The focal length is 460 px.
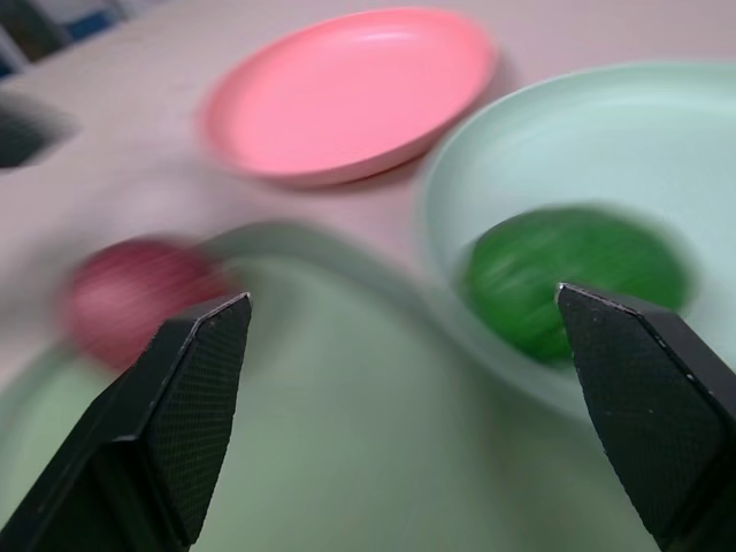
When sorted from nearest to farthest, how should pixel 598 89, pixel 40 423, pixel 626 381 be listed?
1. pixel 626 381
2. pixel 40 423
3. pixel 598 89

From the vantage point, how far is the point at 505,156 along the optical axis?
231 mm

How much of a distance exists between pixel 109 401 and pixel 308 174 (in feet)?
0.648

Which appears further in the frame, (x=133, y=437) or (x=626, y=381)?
(x=626, y=381)

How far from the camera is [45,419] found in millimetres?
197

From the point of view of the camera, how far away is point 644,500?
0.234 ft

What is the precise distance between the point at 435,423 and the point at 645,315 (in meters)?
0.095

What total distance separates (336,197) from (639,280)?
0.521 ft

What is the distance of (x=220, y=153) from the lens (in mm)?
283

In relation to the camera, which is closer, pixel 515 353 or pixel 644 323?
pixel 644 323

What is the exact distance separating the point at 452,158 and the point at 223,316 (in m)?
0.170

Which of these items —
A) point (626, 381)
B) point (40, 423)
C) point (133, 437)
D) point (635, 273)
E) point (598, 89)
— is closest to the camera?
point (133, 437)

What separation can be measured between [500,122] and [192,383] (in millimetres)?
220

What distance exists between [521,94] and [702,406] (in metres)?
0.218

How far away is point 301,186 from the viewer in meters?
0.260

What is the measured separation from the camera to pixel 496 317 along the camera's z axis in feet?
0.496

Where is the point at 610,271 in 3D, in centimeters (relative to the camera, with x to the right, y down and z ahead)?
(7.5, -0.1, 13.7)

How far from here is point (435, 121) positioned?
0.266m

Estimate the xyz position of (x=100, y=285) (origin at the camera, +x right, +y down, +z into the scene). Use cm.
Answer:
(-9.6, 0.4, 16.6)

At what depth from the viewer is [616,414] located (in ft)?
0.257

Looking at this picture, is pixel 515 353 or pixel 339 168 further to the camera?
pixel 339 168

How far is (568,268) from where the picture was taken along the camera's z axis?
0.141m

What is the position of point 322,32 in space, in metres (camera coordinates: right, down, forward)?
(-0.032, -0.198, 0.373)
